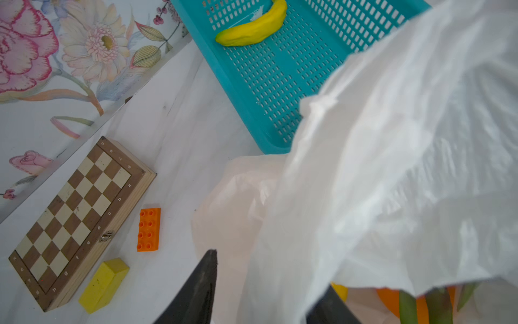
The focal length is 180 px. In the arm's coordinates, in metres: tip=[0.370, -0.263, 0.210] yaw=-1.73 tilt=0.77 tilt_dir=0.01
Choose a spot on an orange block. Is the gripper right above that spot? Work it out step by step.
Orange block: pixel (150, 215)
Going straight down, the gripper lands at: (275, 231)
Error right in the picture ≈ -0.207 m
Error up in the picture ≈ 0.024 m
Picture right, in the arm's axes = (cos(yaw), sin(yaw)) = (cos(-1.73), sin(-1.73)) = (-0.159, -0.987)
Picture up, in the arm's axes = (-sin(yaw), cos(yaw)) = (0.987, -0.159)
Move = error right × picture right + error up × picture up = -0.207 × (-0.159, -0.987) + 0.024 × (0.987, -0.159) = (0.057, 0.200) m
New position = tip + move = (0.370, -0.263) + (0.057, 0.200) = (0.427, -0.063) m
Length of the move = √(0.057² + 0.200²) = 0.208 m
Lined up (within 0.02 m)? 0.208 ≥ 0.02, so no
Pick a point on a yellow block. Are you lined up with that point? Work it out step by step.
Yellow block: pixel (105, 282)
Going straight down, the gripper lands at: (275, 231)
Error right in the picture ≈ -0.256 m
Error up in the picture ≈ -0.066 m
Picture right, in the arm's axes = (cos(yaw), sin(yaw)) = (cos(-1.73), sin(-1.73)) = (-0.159, -0.987)
Picture up, in the arm's axes = (-sin(yaw), cos(yaw)) = (0.987, -0.159)
Move = error right × picture right + error up × picture up = -0.256 × (-0.159, -0.987) + (-0.066) × (0.987, -0.159) = (-0.024, 0.263) m
New position = tip + move = (0.370, -0.263) + (-0.024, 0.263) = (0.346, 0.000) m
Length of the move = √((-0.024)² + 0.263²) = 0.264 m
Lined up (within 0.02 m)? 0.264 ≥ 0.02, so no
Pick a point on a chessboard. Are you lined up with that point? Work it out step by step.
Chessboard: pixel (54, 255)
Going straight down, the gripper lands at: (275, 231)
Error right in the picture ≈ -0.354 m
Error up in the picture ≈ -0.034 m
Picture right, in the arm's axes = (cos(yaw), sin(yaw)) = (cos(-1.73), sin(-1.73)) = (-0.159, -0.987)
Picture up, in the arm's axes = (-sin(yaw), cos(yaw)) = (0.987, -0.159)
Move = error right × picture right + error up × picture up = -0.354 × (-0.159, -0.987) + (-0.034) × (0.987, -0.159) = (0.023, 0.355) m
New position = tip + move = (0.370, -0.263) + (0.023, 0.355) = (0.393, 0.092) m
Length of the move = √(0.023² + 0.355²) = 0.356 m
Lined up (within 0.02 m)? 0.356 ≥ 0.02, so no
